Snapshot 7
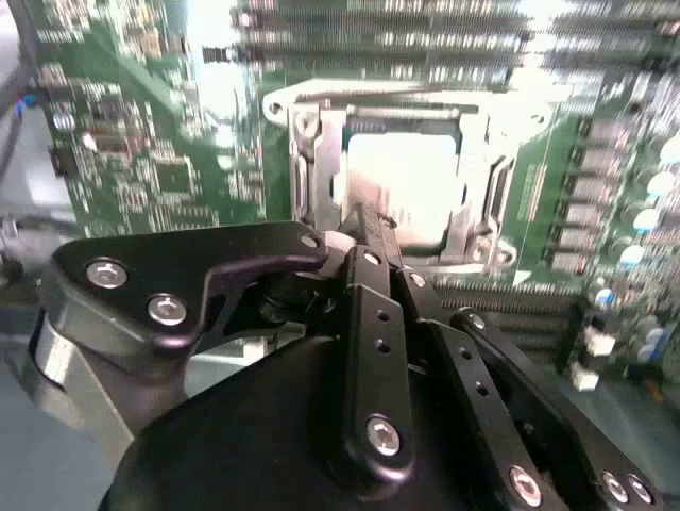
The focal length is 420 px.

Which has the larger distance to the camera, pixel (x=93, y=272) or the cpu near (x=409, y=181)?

The cpu near (x=409, y=181).

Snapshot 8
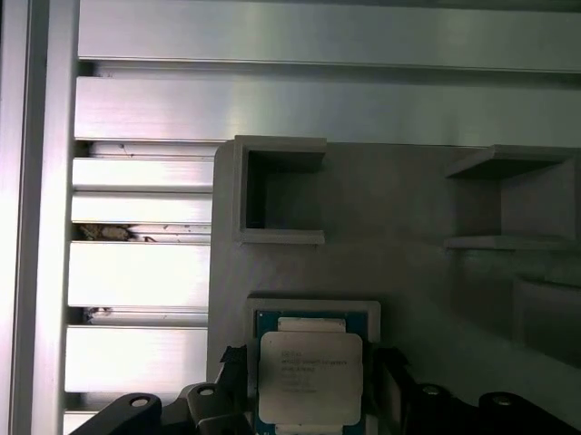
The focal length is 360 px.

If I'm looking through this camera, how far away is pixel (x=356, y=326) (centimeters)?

15.2 cm.

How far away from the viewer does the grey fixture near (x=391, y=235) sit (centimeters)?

16.6 cm.

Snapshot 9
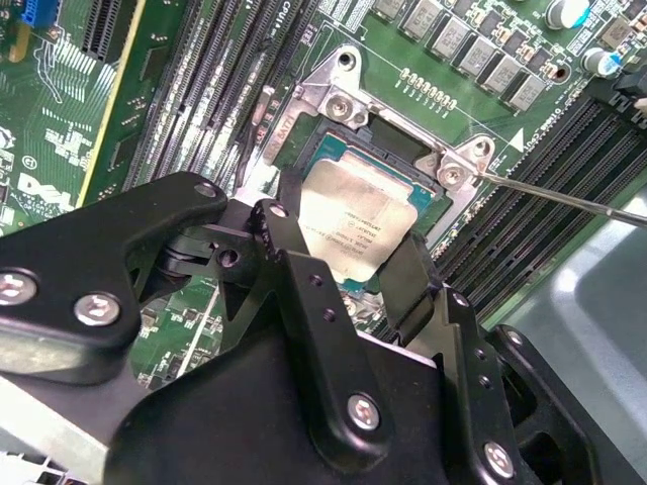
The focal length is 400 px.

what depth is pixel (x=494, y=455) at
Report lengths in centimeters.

6.8 cm.

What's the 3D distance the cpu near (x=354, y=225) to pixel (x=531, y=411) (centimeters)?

7.9 cm.

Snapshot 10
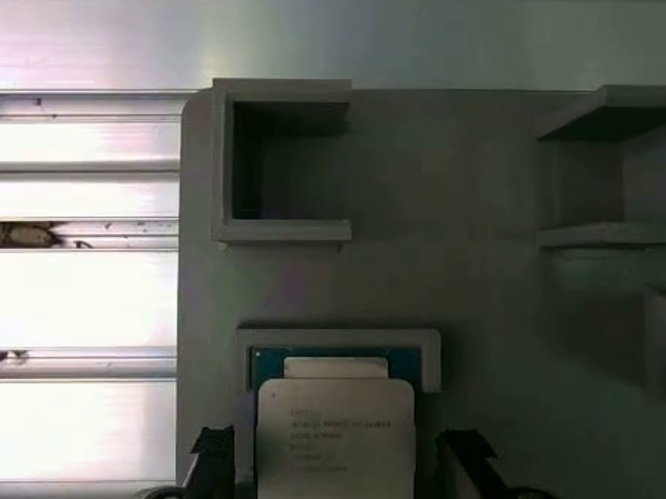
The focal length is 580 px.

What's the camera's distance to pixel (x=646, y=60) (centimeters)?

18.7 cm.

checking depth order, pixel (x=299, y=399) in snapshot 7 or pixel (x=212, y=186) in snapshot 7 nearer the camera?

Pixel (x=299, y=399) in snapshot 7.

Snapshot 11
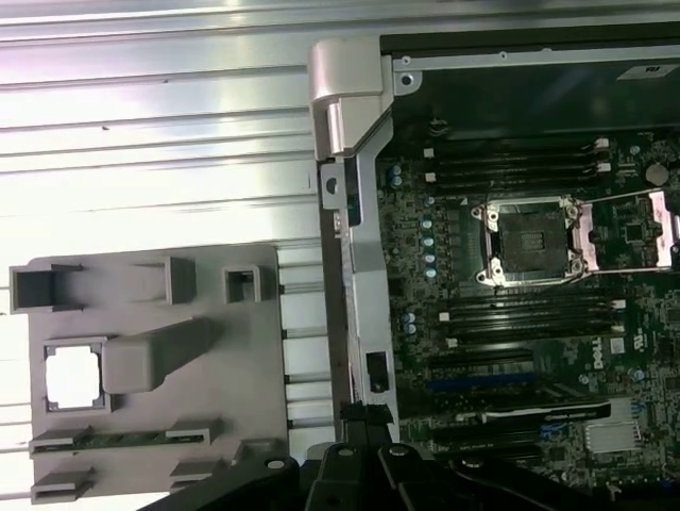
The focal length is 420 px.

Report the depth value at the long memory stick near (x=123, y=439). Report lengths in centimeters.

35.1 cm.

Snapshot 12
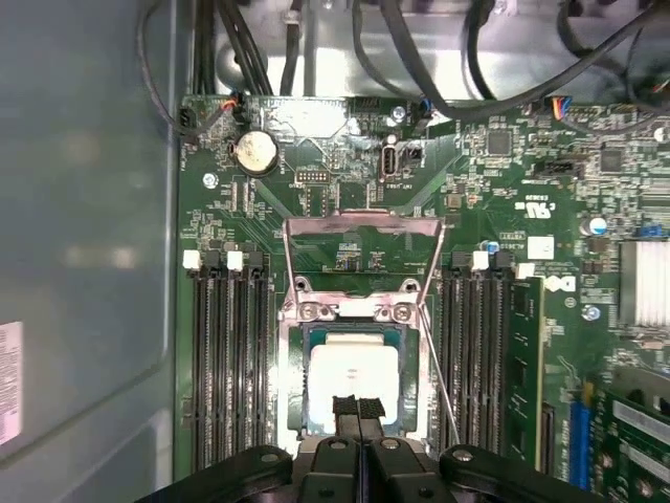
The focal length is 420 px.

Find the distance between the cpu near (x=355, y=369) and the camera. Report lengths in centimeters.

20.3 cm.

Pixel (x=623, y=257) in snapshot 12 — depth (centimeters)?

20.8 cm.

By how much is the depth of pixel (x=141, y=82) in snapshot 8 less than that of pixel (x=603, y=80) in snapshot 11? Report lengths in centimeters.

8.9 cm.

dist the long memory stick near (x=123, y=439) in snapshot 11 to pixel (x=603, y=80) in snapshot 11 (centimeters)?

44.6 cm.

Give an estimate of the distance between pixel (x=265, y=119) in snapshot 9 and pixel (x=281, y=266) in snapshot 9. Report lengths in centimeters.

6.8 cm.

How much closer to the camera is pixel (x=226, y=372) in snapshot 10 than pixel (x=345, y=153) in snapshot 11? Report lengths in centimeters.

4.9 cm.

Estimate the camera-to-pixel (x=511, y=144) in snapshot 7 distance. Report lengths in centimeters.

14.8 cm.

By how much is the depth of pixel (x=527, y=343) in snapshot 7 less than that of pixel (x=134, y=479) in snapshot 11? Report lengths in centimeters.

15.8 cm.

